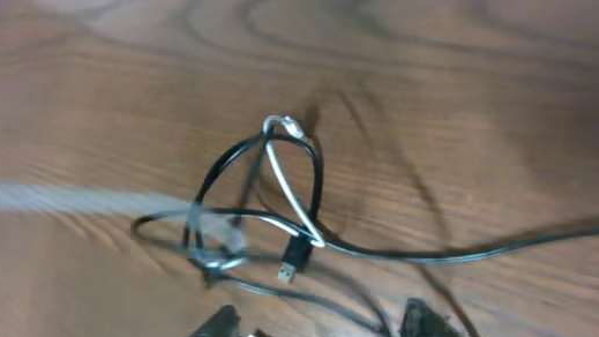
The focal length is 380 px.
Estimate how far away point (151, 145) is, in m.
0.383
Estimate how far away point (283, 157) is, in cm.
30.0
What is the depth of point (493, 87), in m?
0.230
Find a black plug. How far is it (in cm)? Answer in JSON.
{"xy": [298, 249], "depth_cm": 28.0}
